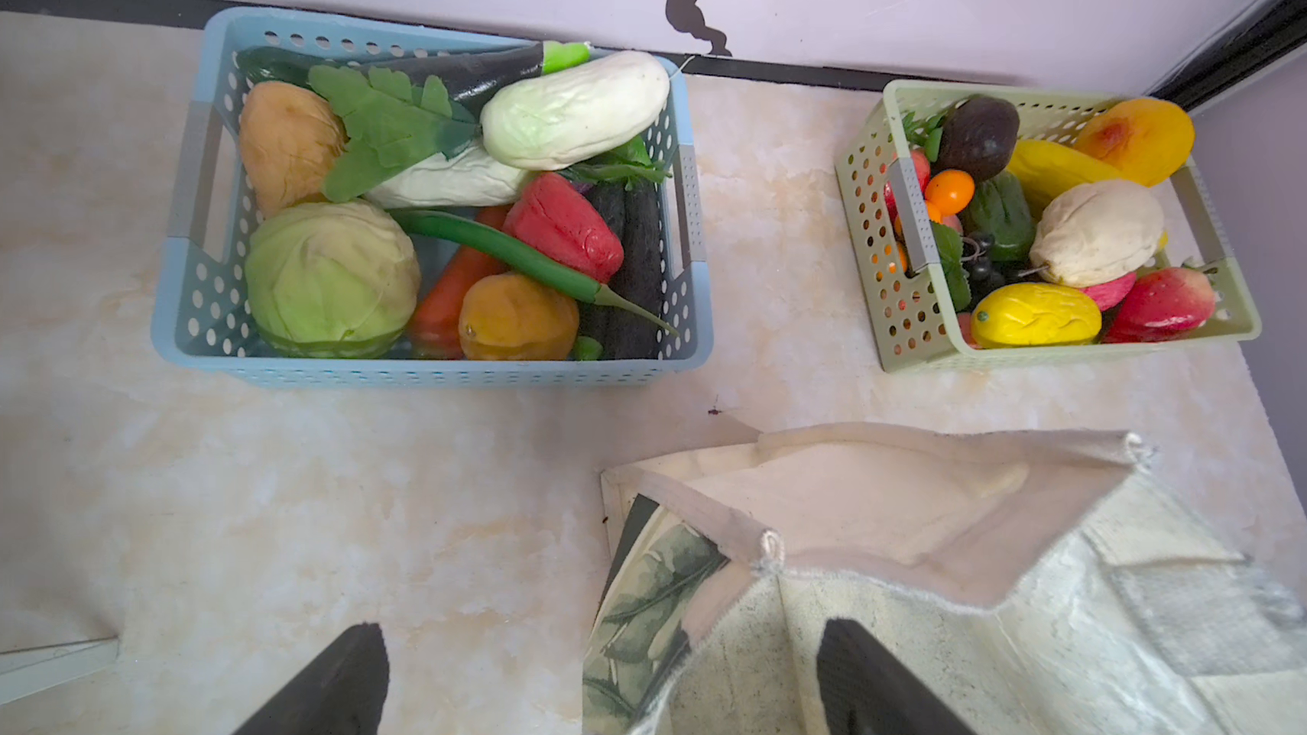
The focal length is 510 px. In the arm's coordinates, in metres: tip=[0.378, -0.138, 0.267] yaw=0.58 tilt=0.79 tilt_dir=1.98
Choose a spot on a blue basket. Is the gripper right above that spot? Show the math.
Blue basket: at (427, 375)
Spot straight below the gripper: (529, 574)
Gap right in the image ≈ -0.065 m
Gap up in the image ≈ 0.106 m
Image right, in the arm's axes = (cos(yaw), sin(yaw)) = (cos(0.58), sin(0.58)) = (0.836, 0.548)
Image up, in the arm's axes = (-sin(yaw), cos(yaw)) = (-0.548, 0.836)
Move = gap right * image right + gap up * image up = -0.065 * (0.836, 0.548) + 0.106 * (-0.548, 0.836) = (-0.112, 0.053) m
New position = tip + move = (0.378, -0.138) + (-0.112, 0.053) = (0.266, -0.085) m
Distance to move = sqrt((-0.112)^2 + 0.053^2) = 0.124 m
Lined up (within 0.02 m)? 0.124 >= 0.02, so no
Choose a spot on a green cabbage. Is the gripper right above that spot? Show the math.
Green cabbage: at (332, 276)
Spot straight below the gripper: (529, 574)
Gap right in the image ≈ -0.112 m
Gap up in the image ≈ 0.145 m
Image right, in the arm's axes = (cos(yaw), sin(yaw)) = (cos(0.58), sin(0.58)) = (0.836, 0.548)
Image up, in the arm's axes = (-sin(yaw), cos(yaw)) = (-0.548, 0.836)
Move = gap right * image right + gap up * image up = -0.112 * (0.836, 0.548) + 0.145 * (-0.548, 0.836) = (-0.173, 0.060) m
New position = tip + move = (0.378, -0.138) + (-0.173, 0.060) = (0.205, -0.078) m
Distance to move = sqrt((-0.173)^2 + 0.060^2) = 0.183 m
Lined up (within 0.02 m)? 0.183 >= 0.02, so no
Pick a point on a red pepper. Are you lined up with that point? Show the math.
Red pepper: at (565, 230)
Spot straight below the gripper: (529, 574)
Gap right in the image ≈ 0.013 m
Gap up in the image ≈ 0.189 m
Image right, in the arm's axes = (cos(yaw), sin(yaw)) = (cos(0.58), sin(0.58)) = (0.836, 0.548)
Image up, in the arm's axes = (-sin(yaw), cos(yaw)) = (-0.548, 0.836)
Move = gap right * image right + gap up * image up = 0.013 * (0.836, 0.548) + 0.189 * (-0.548, 0.836) = (-0.093, 0.165) m
New position = tip + move = (0.378, -0.138) + (-0.093, 0.165) = (0.285, 0.027) m
Distance to move = sqrt((-0.093)^2 + 0.165^2) = 0.189 m
Lined up (within 0.02 m)? 0.189 >= 0.02, so no
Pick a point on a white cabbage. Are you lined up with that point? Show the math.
White cabbage: at (576, 111)
Spot straight below the gripper: (529, 574)
Gap right in the image ≈ 0.015 m
Gap up in the image ≈ 0.244 m
Image right, in the arm's axes = (cos(yaw), sin(yaw)) = (cos(0.58), sin(0.58)) = (0.836, 0.548)
Image up, in the arm's axes = (-sin(yaw), cos(yaw)) = (-0.548, 0.836)
Move = gap right * image right + gap up * image up = 0.015 * (0.836, 0.548) + 0.244 * (-0.548, 0.836) = (-0.121, 0.212) m
New position = tip + move = (0.378, -0.138) + (-0.121, 0.212) = (0.257, 0.074) m
Distance to move = sqrt((-0.121)^2 + 0.212^2) = 0.244 m
Lined up (within 0.02 m)? 0.244 >= 0.02, so no
